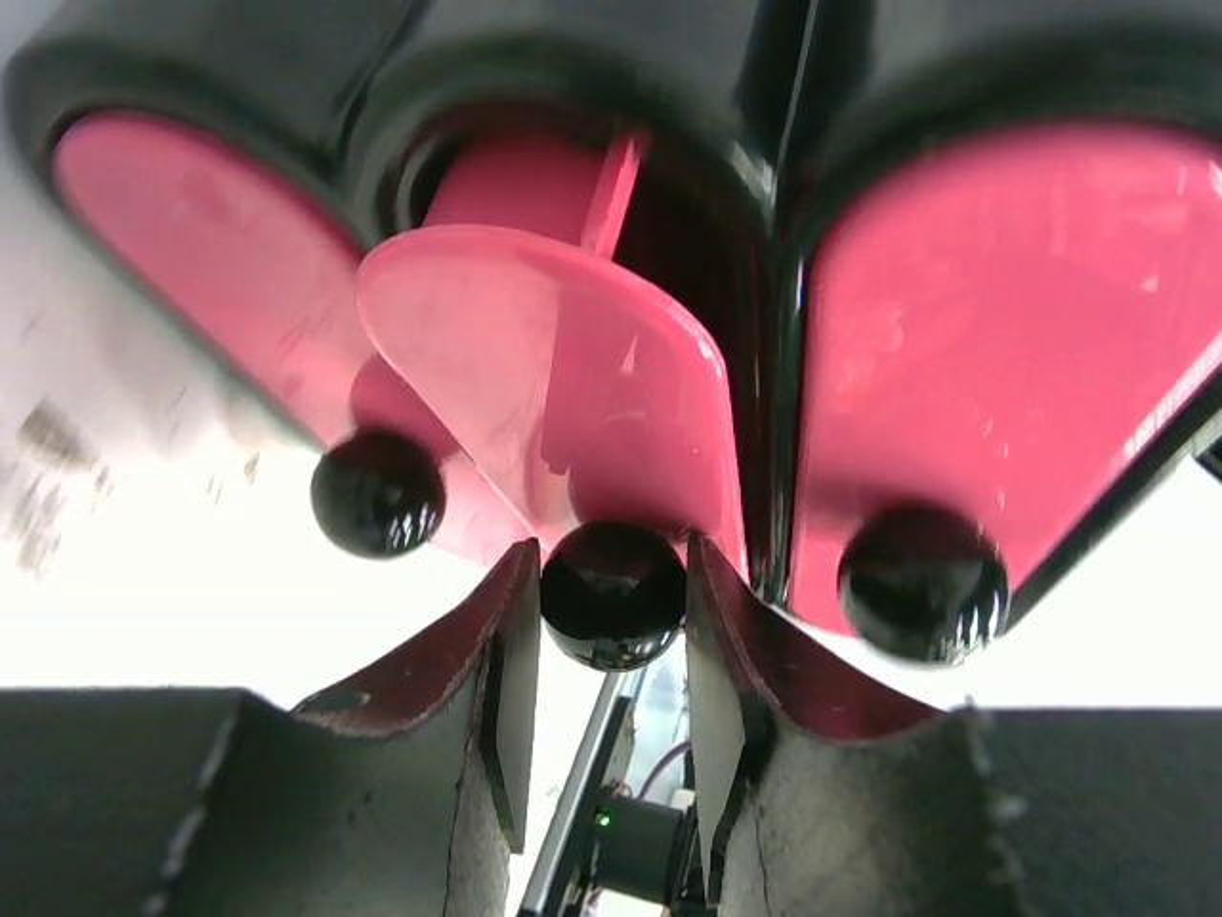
Would you mind estimating how wide the black knob at 375,488 is?
Answer:
2.8 centimeters
I want to know how far the black knob at 375,488 is from the camera.
Answer:
16.2 centimeters
